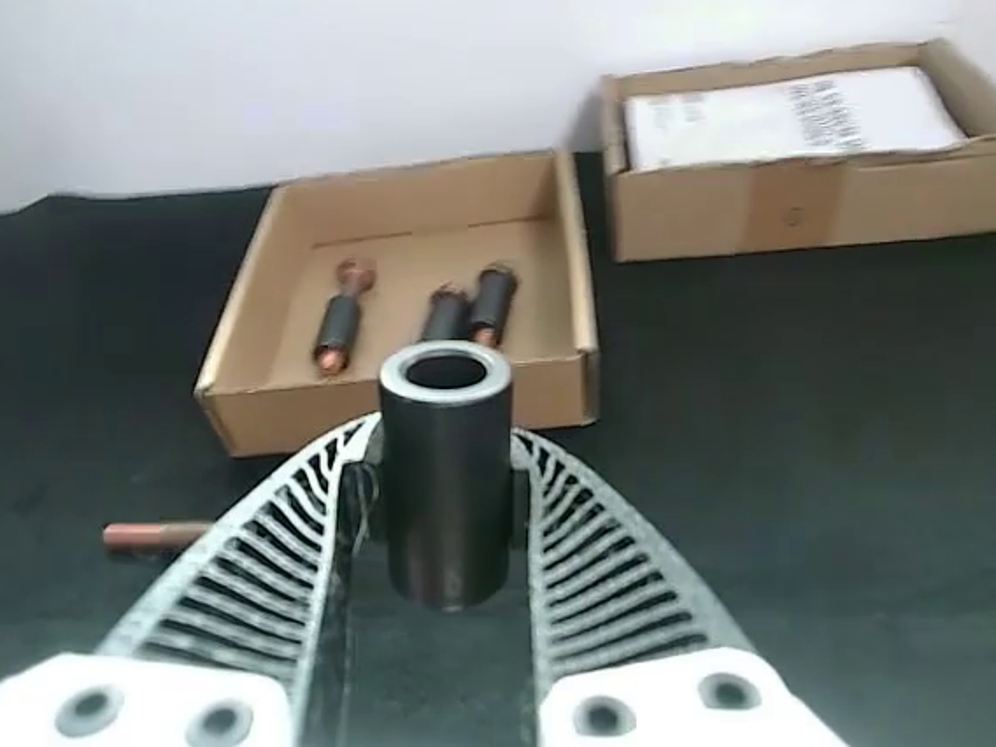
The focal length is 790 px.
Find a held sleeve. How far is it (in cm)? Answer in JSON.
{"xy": [446, 495], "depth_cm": 11.5}
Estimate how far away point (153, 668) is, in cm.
7.7
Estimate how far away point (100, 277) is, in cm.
46.0
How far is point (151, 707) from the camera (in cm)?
7.3
